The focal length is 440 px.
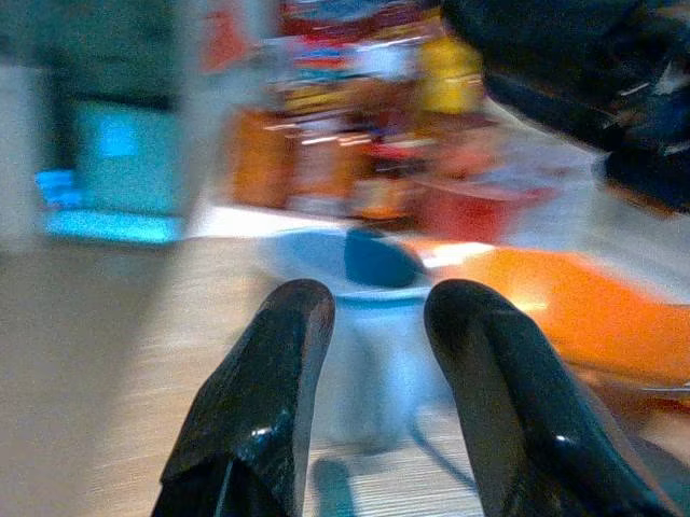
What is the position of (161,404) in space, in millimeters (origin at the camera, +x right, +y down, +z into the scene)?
(-87, 69, 204)

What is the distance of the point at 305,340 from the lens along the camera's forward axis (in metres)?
0.072

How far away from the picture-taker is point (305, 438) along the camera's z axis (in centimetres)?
6.9

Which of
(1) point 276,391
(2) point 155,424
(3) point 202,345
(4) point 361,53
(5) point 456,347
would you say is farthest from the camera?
(4) point 361,53

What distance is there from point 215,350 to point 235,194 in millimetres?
370

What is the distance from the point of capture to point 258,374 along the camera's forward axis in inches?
2.51

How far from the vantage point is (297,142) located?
560 mm

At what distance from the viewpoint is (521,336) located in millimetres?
70

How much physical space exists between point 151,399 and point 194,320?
0.227 ft

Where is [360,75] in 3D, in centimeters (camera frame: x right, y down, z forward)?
(1.6, -22.5, 54.2)

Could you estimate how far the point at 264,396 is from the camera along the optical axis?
0.060 meters

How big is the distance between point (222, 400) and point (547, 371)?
4.6 centimetres

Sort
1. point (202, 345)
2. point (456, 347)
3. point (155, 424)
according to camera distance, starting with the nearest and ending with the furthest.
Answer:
1. point (456, 347)
2. point (155, 424)
3. point (202, 345)

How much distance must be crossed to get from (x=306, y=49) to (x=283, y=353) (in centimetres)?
53.7

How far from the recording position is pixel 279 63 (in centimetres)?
53.8

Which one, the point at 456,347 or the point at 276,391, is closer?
the point at 276,391

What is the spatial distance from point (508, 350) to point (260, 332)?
4.0 cm

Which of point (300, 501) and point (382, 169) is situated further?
point (382, 169)

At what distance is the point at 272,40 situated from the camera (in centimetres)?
53.1

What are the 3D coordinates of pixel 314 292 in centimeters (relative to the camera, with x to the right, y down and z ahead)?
(-0.7, 0.7, 9.3)

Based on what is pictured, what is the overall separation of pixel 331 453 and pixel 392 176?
0.420 metres

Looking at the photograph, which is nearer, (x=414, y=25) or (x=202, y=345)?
(x=202, y=345)

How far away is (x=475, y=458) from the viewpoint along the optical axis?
0.257ft
